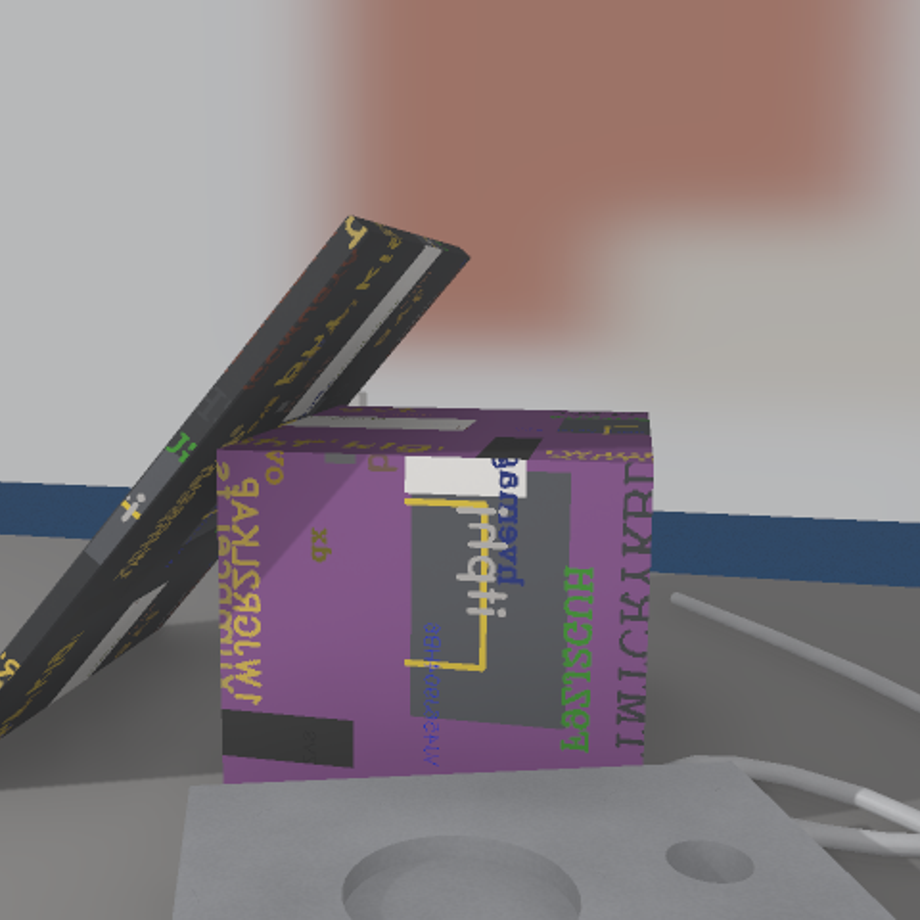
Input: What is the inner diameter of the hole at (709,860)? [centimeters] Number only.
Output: 1.5
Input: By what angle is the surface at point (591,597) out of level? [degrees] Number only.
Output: 90
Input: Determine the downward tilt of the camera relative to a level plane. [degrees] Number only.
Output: 8
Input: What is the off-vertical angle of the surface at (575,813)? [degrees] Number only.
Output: 90
